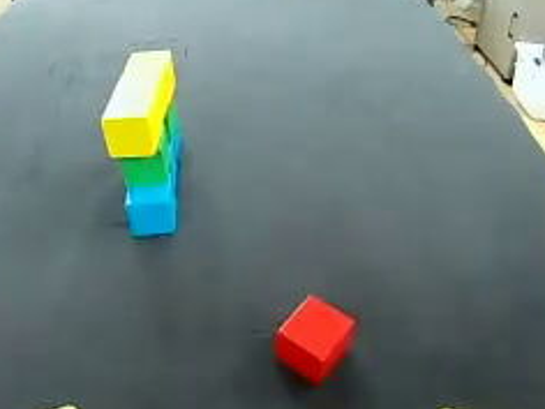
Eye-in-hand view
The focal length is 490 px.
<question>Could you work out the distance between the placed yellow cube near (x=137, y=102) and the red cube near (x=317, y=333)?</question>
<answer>Roughly 17.9 cm in a straight line.</answer>
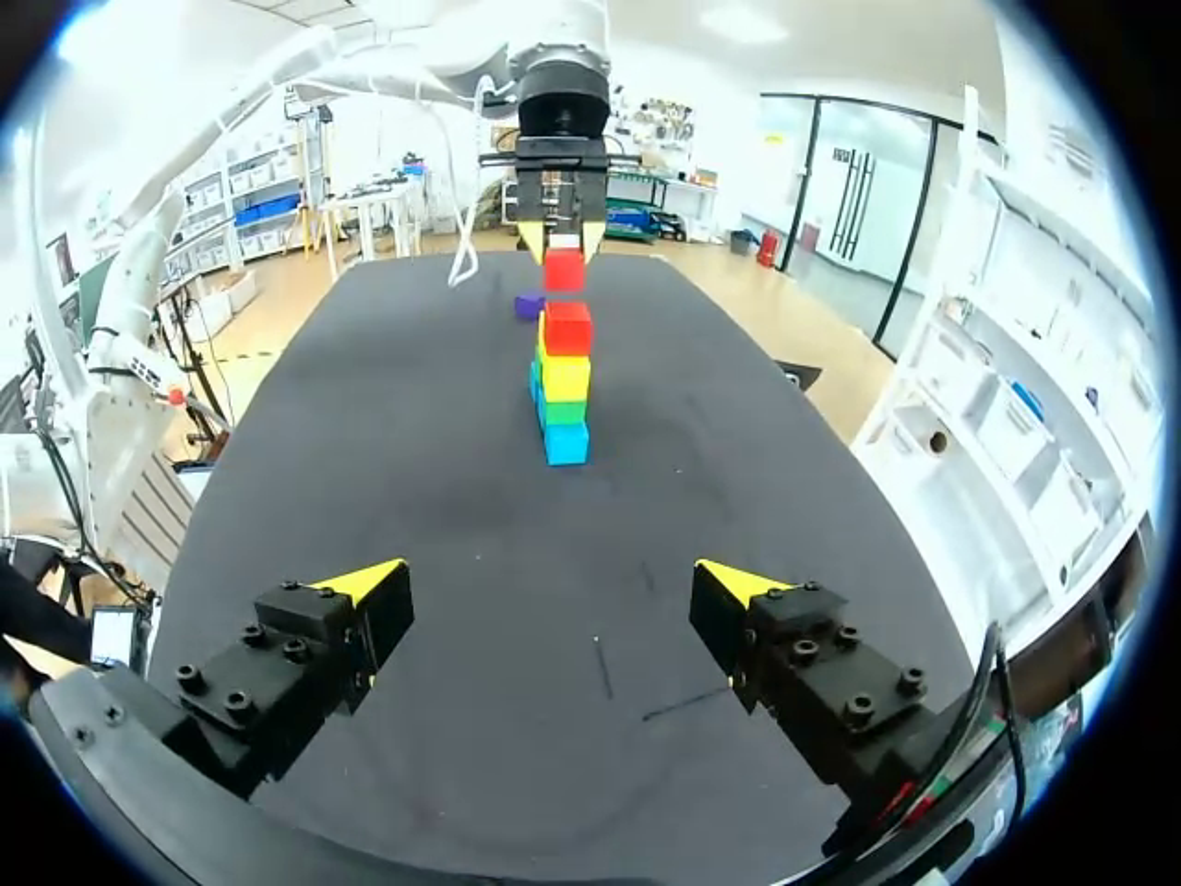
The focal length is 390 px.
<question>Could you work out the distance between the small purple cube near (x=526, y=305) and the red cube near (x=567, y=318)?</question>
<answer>Roughly 26.3 cm in a straight line.</answer>
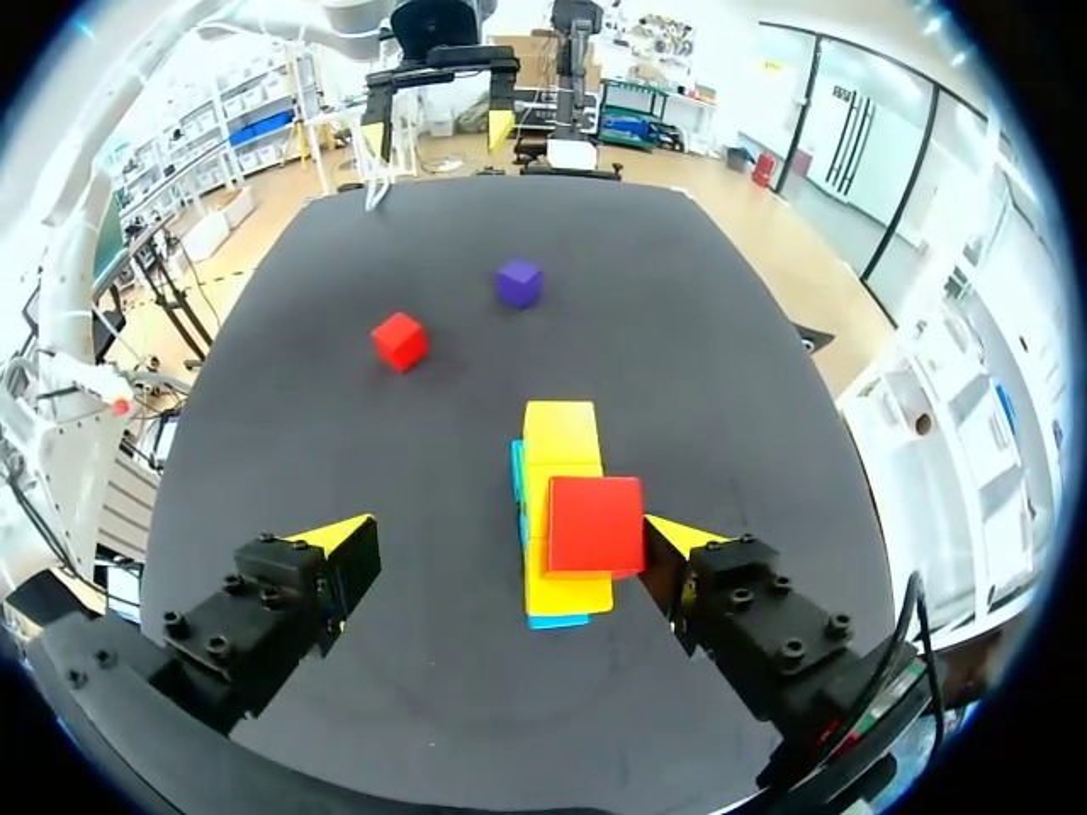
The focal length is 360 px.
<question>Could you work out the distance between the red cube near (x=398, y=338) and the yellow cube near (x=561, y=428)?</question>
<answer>Roughly 16.6 cm in a straight line.</answer>
